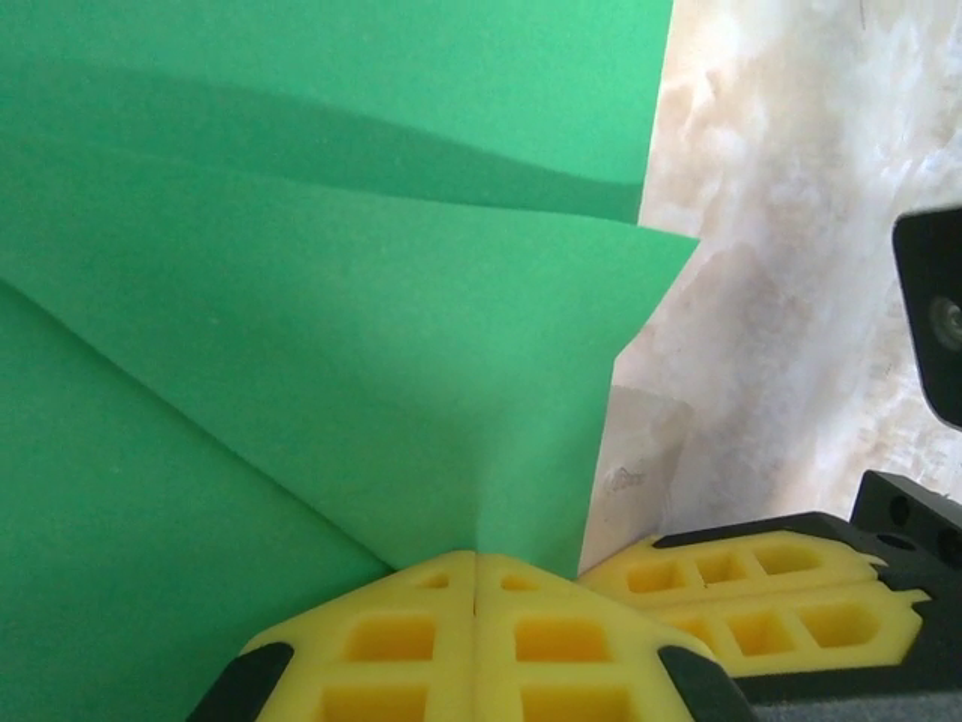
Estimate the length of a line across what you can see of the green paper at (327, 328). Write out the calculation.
Physical size ≈ 3.6 cm
Opposite edges: (303, 498), (347, 191)
Apparent size = √((347 − 303)² + (498 − 191)²) = 310 px
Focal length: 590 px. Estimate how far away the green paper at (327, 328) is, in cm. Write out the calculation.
Distance = focal length × physical size / apparent size = 590 × 3.6 / 310 = 6.9 cm
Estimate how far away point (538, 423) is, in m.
0.093
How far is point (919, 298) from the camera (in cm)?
10.8
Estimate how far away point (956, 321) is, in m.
0.103
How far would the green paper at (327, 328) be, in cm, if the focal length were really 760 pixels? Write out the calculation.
Distance = focal length × physical size / apparent size = 760 × 3.6 / 310 = 8.8 cm
